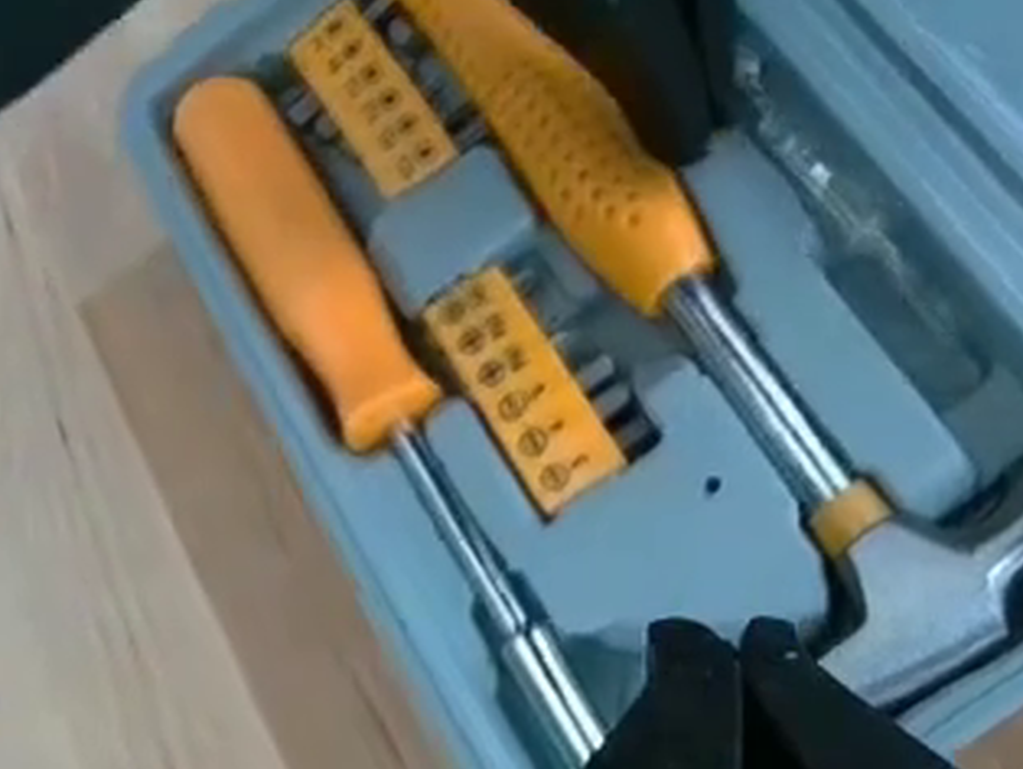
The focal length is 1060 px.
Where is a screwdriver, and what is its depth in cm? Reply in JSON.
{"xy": [291, 242], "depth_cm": 19.6}
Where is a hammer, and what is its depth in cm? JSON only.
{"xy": [926, 584], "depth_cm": 15.9}
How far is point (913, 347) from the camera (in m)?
0.18
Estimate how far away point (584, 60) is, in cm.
16.5
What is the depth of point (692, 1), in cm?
16.0
